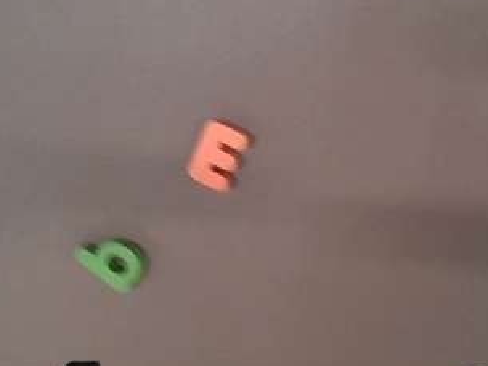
Query: Is the green letter too wide for a 3 in grip?
Result: No
Query: Horizontal centring check: should the green letter move left or right, with the camera held still?
Result: Right
